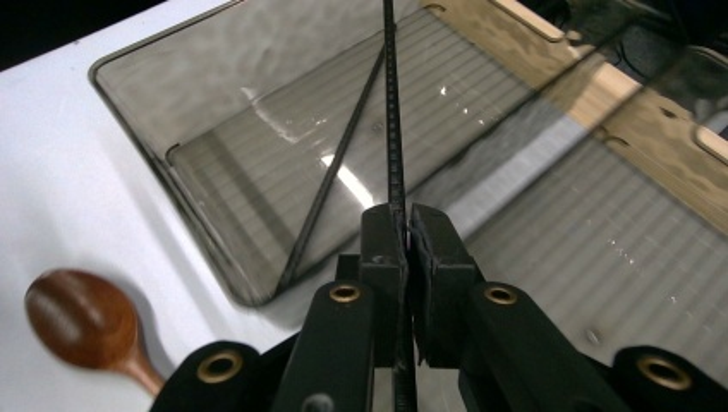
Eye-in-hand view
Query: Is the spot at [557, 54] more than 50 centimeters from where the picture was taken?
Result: No.
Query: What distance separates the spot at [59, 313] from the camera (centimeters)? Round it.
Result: 19 centimeters.
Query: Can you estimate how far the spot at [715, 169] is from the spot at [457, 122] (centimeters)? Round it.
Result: 15 centimeters.
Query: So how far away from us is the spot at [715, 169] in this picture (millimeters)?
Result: 222 millimeters.
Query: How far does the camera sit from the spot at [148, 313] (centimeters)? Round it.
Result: 21 centimeters.
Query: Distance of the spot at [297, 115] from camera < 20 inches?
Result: Yes.
